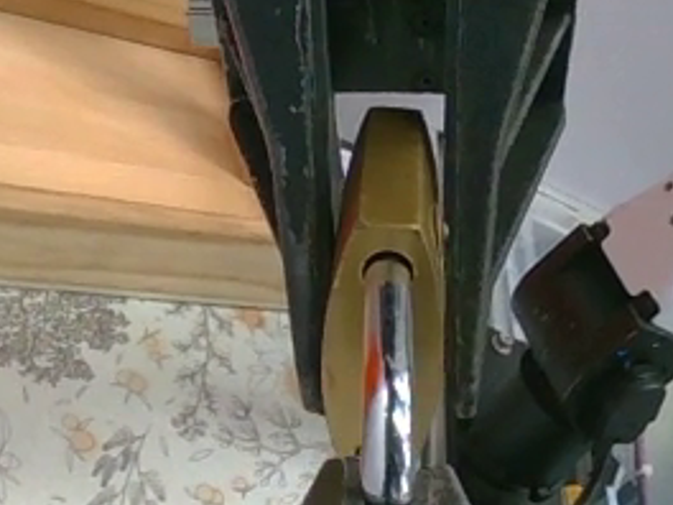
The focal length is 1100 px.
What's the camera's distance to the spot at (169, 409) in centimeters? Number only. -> 53.2
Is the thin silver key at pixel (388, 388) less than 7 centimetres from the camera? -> no
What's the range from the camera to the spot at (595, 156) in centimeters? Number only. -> 85.8
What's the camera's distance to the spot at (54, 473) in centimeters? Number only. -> 47.5
